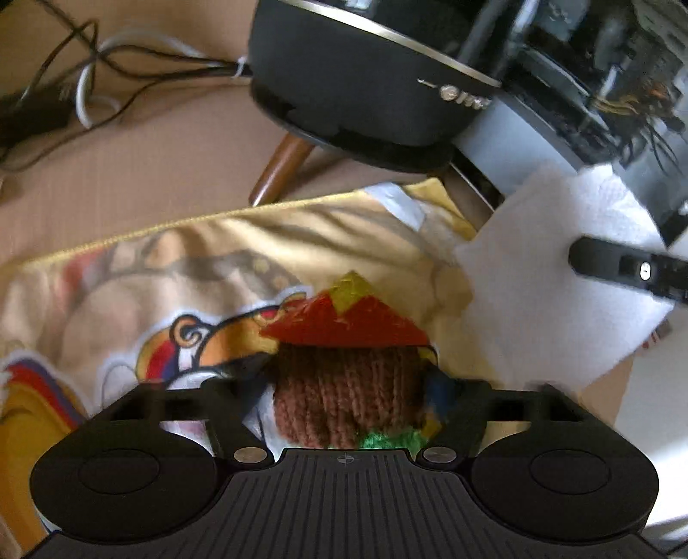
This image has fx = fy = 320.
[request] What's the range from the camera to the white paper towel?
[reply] roughly 14.3 centimeters
